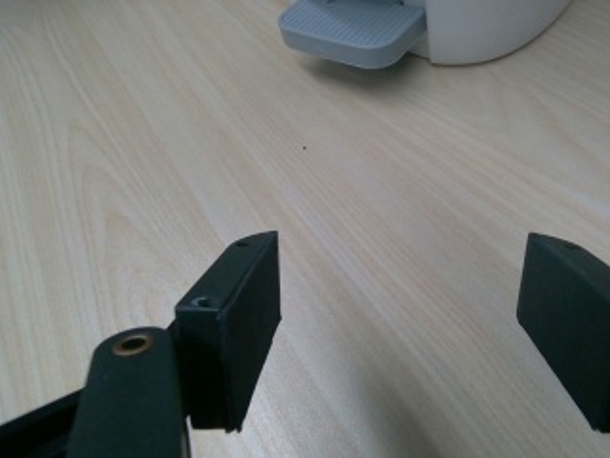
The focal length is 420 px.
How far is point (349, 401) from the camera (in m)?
0.13
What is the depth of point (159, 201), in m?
0.19
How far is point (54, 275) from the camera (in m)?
0.18
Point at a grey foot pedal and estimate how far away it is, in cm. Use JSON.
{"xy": [355, 33], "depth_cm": 18.6}
